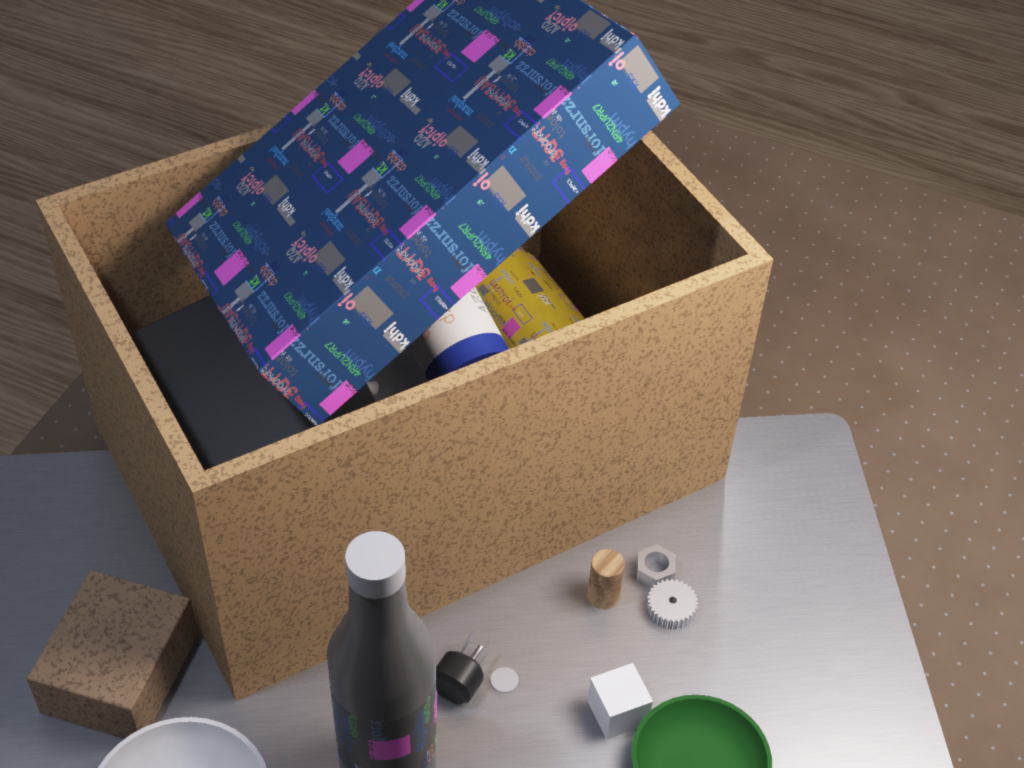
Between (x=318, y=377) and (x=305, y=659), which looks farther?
(x=305, y=659)

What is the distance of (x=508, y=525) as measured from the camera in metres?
1.009

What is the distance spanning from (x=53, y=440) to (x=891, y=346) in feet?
2.102

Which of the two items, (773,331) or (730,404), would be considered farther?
(773,331)

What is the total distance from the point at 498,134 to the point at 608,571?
314 mm

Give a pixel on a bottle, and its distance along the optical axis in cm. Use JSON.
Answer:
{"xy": [382, 665], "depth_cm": 82.3}

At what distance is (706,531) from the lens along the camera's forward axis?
1.085 metres

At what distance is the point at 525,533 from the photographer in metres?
1.027

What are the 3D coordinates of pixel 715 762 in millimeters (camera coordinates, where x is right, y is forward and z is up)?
(127, 964, -236)

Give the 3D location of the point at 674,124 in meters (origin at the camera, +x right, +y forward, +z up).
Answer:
(0.145, 1.383, 0.232)

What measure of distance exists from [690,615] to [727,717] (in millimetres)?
78

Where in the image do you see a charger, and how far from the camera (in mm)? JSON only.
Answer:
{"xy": [460, 673], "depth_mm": 973}

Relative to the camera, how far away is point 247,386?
3.137ft

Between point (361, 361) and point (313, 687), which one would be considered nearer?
point (361, 361)

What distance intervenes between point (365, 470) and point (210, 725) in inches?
7.63

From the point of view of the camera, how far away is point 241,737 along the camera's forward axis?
0.934 meters

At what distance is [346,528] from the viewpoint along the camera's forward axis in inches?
36.08

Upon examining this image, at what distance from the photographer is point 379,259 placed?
84.0 cm

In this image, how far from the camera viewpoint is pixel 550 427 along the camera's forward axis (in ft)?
3.130
